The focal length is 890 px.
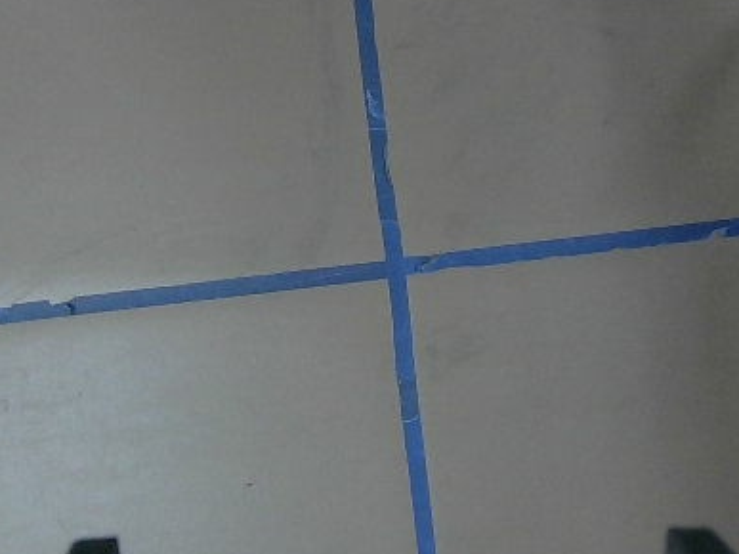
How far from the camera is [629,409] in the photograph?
1.658ft

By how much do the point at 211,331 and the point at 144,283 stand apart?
0.045 meters

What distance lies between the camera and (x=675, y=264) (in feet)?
1.641

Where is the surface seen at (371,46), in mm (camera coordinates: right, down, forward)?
(1, -126, 481)

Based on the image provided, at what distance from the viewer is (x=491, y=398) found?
0.500 metres

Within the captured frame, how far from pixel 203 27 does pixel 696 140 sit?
0.909 ft

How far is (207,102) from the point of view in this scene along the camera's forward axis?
0.479 meters

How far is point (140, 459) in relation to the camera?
1.615 feet

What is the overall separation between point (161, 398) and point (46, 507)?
0.088 m

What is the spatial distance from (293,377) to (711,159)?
10.21 inches

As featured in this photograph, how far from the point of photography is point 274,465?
49.7 centimetres

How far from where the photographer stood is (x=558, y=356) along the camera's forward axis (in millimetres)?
501

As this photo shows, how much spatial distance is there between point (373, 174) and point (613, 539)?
0.243 meters

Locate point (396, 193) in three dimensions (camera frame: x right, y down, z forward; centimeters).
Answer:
(1.5, -4.6, 48.8)

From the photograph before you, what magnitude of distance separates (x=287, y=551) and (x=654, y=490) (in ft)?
0.678

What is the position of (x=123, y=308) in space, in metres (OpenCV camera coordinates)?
(-0.136, 0.017, 0.485)

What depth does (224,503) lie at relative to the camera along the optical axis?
0.497m

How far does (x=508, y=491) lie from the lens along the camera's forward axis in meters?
0.505
